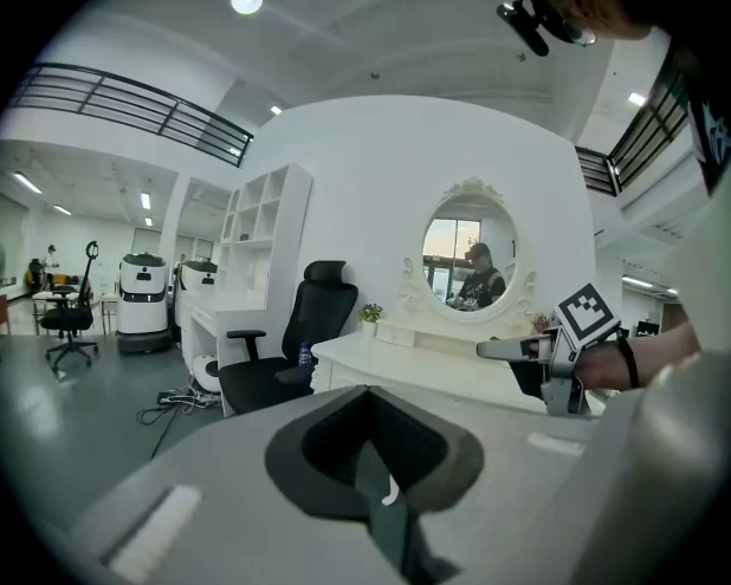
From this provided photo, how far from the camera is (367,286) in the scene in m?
1.064

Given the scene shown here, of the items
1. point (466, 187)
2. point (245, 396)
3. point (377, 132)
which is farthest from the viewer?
point (377, 132)

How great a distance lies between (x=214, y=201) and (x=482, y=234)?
4.058m

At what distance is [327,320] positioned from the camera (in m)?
1.000

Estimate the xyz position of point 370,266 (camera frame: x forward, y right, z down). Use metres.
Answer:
(1.059, 0.032, -0.156)

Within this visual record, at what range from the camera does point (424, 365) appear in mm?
565

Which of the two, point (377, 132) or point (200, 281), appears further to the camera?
point (200, 281)

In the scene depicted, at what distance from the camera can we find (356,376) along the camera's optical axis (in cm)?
50.6

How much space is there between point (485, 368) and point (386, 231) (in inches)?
33.74

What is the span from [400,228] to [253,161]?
269.0 cm

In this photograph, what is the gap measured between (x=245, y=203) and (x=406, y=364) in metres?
1.919

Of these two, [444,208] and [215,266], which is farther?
[215,266]

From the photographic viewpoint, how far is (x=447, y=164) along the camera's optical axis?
0.839 m

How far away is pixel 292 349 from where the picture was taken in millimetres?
1066

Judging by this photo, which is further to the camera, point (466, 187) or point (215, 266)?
point (215, 266)

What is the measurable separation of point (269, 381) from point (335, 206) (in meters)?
1.197

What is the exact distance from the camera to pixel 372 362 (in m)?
0.552

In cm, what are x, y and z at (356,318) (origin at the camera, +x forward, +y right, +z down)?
(107.4, -5.4, 15.9)

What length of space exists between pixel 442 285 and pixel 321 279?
715mm

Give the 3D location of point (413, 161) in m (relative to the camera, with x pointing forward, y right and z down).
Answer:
(0.940, 0.294, -0.809)

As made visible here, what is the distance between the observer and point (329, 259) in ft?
3.963

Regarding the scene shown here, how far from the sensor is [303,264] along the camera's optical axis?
131.8 cm

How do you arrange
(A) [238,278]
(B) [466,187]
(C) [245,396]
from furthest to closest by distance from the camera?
(A) [238,278] > (B) [466,187] > (C) [245,396]
